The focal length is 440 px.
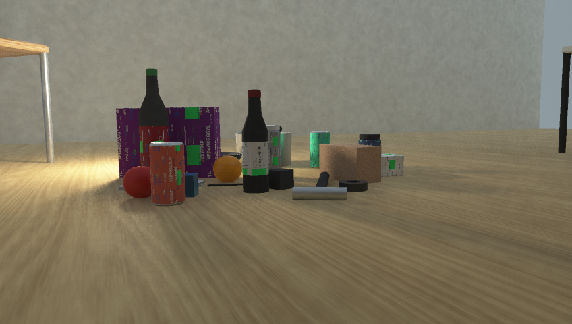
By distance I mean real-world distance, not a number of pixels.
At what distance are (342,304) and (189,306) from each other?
13.9cm

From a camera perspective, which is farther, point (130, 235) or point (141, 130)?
point (141, 130)

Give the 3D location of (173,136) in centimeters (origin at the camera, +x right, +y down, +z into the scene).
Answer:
(-32.0, -7.2, 125.2)

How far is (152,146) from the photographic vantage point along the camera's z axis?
2.764 feet

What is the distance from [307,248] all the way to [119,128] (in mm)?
887

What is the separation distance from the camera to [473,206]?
818mm

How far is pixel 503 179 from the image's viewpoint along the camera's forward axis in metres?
1.156

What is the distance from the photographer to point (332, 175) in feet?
3.885

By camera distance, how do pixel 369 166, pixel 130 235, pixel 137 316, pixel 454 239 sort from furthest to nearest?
pixel 369 166, pixel 130 235, pixel 454 239, pixel 137 316

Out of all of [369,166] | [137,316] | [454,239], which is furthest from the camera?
[369,166]

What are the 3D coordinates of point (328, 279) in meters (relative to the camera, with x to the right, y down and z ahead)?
(0.044, 0.122, 0.459)

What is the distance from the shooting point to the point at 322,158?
4.022ft

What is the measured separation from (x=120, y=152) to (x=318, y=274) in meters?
0.962

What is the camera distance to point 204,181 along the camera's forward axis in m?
1.139

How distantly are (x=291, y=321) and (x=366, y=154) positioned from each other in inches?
30.59

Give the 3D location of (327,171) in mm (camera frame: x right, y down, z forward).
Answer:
(114, 27, 1206)

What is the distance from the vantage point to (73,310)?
391mm

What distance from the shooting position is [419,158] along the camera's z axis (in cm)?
175.4

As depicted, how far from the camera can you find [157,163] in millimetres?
841

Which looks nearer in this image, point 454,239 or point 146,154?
point 454,239

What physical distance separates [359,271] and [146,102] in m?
0.855

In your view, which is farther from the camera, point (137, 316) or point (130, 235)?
point (130, 235)

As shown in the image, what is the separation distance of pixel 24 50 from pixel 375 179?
4.569 ft
